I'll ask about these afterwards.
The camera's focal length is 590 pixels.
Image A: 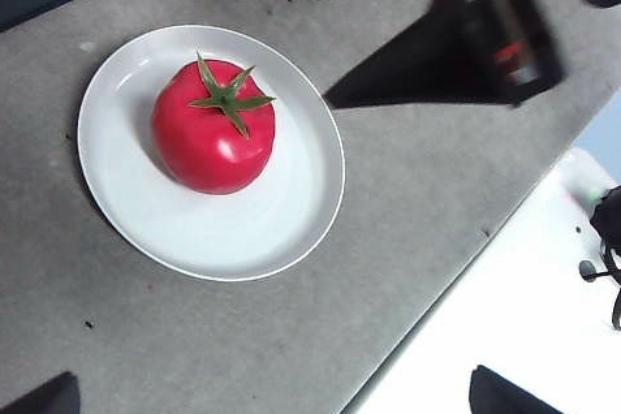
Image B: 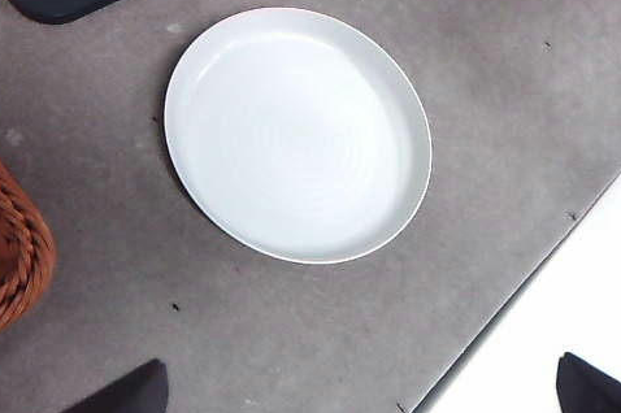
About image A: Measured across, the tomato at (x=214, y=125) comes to 7.8 centimeters.
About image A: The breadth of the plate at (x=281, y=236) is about 18.9 centimeters.
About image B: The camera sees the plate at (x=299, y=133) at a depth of 41.5 centimeters.
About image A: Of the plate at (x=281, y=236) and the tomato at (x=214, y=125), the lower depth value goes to the tomato.
